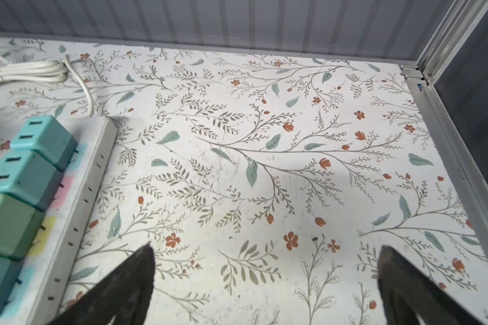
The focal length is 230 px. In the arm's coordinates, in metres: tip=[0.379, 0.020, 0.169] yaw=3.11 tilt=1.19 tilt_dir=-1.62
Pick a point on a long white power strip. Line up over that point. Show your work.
Long white power strip: at (31, 308)
Spot straight below the gripper: (259, 304)
Offset right in the picture ≈ -0.188 m
Offset up in the picture ≈ -0.004 m
Picture right, in the arm's axes = (cos(yaw), sin(yaw)) = (cos(3.11), sin(3.11)) = (-1.000, 0.032)
Picture up, in the arm's axes = (-sin(yaw), cos(yaw)) = (-0.032, -1.000)
Move = offset right × picture right + offset up × picture up = -0.188 × (-1.000, 0.032) + (-0.004) × (-0.032, -1.000) = (0.188, -0.002) m
Goal = tip + move = (0.379, 0.020) + (0.188, -0.002) = (0.567, 0.018) m
Distance to move = √(0.188² + (-0.002)²) = 0.188 m
Lined up before the move (within 0.02 m)? 0.188 ≥ 0.02, so no
